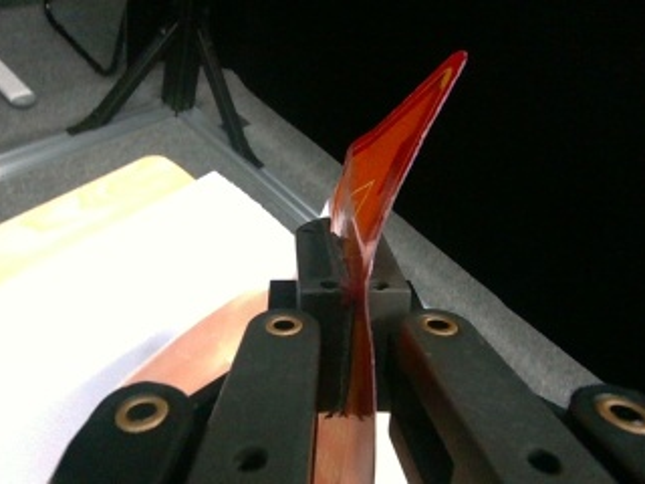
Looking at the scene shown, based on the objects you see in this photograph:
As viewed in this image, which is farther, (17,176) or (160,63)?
(160,63)

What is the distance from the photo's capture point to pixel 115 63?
140.7cm

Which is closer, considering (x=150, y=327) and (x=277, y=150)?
(x=150, y=327)

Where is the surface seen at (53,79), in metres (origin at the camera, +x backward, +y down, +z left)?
(-1.335, -0.518, 0.859)

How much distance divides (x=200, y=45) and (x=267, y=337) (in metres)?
1.403

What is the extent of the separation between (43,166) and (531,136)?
1.240m

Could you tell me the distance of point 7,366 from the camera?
0.932 feet

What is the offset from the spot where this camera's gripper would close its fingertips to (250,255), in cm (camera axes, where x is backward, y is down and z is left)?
(-30.8, 1.1, 7.2)

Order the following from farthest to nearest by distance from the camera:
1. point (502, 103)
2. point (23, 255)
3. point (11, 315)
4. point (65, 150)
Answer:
point (65, 150) → point (502, 103) → point (23, 255) → point (11, 315)

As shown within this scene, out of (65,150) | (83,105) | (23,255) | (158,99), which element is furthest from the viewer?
(158,99)

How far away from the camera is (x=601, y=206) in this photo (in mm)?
1029

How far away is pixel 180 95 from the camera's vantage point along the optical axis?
1.420 meters

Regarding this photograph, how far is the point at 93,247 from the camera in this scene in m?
0.363

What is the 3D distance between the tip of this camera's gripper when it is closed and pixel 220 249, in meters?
0.315

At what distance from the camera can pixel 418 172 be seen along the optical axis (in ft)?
4.222

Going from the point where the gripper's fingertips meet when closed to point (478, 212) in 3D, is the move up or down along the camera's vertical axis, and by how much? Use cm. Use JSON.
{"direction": "up", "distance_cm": 8.2}

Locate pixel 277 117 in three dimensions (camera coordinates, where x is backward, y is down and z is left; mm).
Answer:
(-1514, -431, 159)

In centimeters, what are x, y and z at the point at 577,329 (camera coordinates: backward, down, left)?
(-120.4, 23.4, -67.7)

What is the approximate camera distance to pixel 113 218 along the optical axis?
0.407 m

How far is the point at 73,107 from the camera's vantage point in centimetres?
129.8

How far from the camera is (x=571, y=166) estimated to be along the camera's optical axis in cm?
103.0

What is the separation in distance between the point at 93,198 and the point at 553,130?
982 millimetres

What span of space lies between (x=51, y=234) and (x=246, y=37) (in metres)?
1.272

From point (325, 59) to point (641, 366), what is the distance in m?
1.173

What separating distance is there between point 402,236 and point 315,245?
1.279 meters

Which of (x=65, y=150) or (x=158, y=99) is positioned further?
(x=158, y=99)

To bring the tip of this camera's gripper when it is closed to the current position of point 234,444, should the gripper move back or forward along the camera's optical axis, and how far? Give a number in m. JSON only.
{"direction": "back", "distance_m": 0.062}
